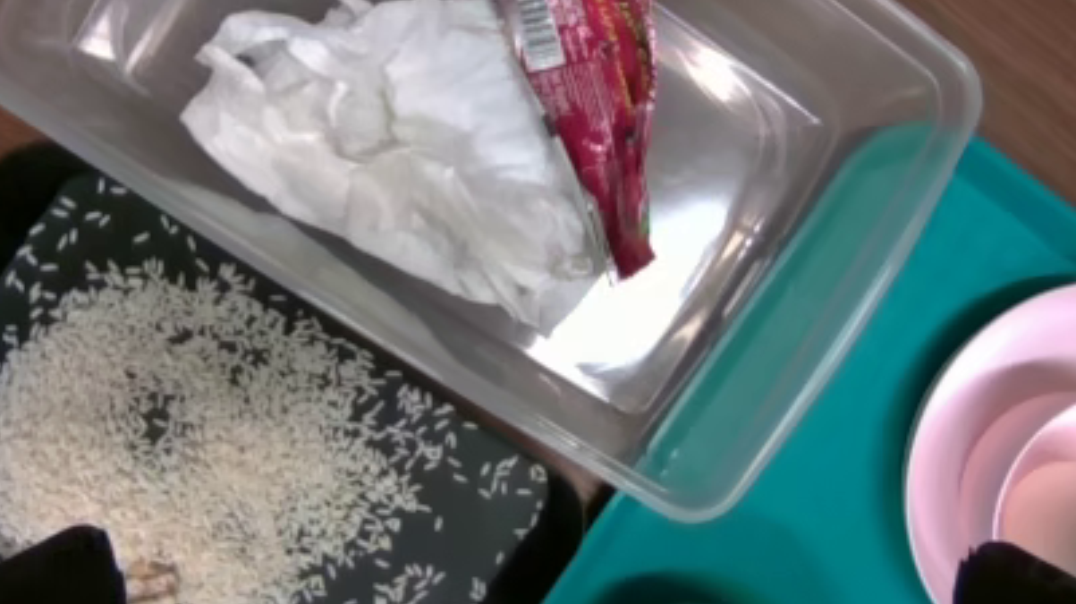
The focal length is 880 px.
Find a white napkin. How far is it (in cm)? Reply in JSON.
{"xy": [363, 114], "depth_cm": 33.9}
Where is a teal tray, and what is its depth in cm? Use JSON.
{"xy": [798, 562], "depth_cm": 40.2}
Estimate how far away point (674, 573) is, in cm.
39.6
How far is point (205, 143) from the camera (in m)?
0.329
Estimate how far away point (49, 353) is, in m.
0.364
